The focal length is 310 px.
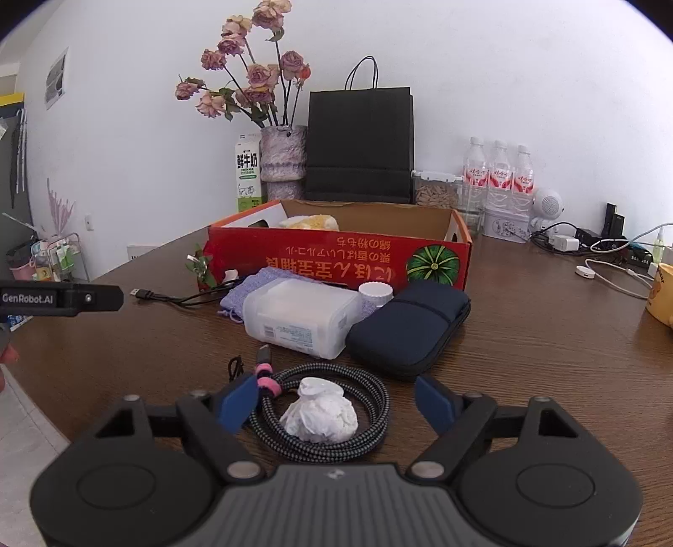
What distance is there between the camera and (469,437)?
0.219 ft

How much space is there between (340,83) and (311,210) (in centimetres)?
44.1

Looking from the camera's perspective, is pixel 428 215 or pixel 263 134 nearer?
pixel 428 215

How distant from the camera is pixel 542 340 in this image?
0.272 metres

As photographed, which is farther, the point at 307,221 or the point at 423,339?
the point at 307,221

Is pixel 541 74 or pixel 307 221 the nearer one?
pixel 307 221

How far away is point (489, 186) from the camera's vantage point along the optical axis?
655 mm

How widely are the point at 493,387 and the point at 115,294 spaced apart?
0.296 meters

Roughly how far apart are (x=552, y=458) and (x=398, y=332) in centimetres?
19.2

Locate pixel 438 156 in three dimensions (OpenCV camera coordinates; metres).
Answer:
(0.258, -0.379, 0.713)

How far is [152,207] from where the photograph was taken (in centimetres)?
108.1

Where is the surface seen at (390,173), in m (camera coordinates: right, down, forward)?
(0.121, -0.298, 0.668)

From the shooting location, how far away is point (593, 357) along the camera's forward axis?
0.238 m

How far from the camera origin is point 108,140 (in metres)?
1.013

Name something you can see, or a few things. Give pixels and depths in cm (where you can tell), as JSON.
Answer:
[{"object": "coiled braided cable", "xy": [374, 427]}, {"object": "navy case", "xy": [412, 328], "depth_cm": 24.6}, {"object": "clear plastic jar", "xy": [303, 320]}, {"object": "red cardboard box", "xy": [337, 252], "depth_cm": 35.3}, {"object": "crumpled white tissue", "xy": [322, 415], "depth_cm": 16.5}]

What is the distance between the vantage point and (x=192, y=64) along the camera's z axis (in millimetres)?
773

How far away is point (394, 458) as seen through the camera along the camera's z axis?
169 mm

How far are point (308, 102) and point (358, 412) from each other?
0.843 metres
